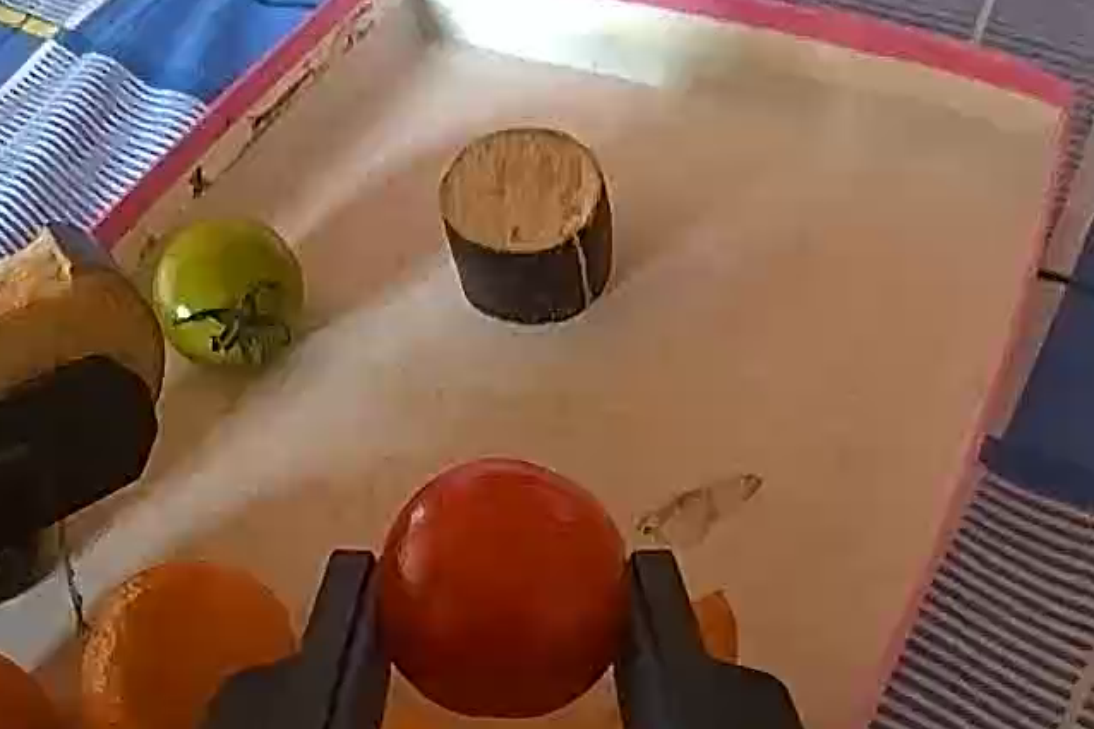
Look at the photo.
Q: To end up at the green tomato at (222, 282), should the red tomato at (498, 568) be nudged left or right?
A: left
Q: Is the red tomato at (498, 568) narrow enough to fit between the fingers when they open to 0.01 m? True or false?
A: False.
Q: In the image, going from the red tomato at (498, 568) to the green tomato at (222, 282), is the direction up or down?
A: up
